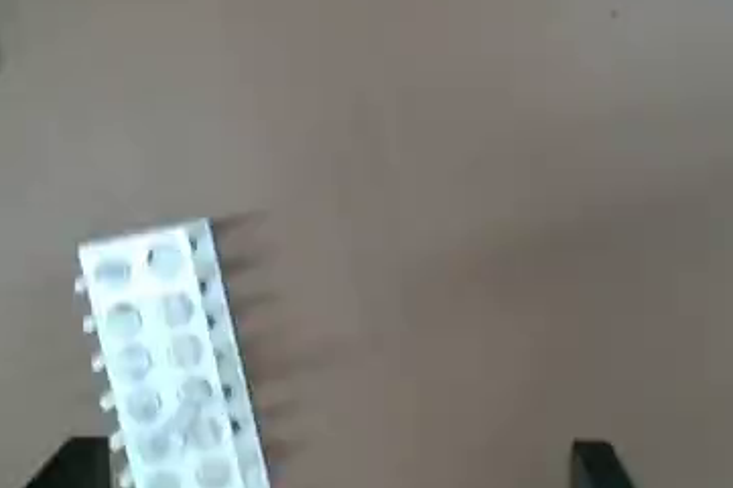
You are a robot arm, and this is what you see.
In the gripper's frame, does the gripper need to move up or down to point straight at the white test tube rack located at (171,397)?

down

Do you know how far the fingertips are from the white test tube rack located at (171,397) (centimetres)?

38.6 cm

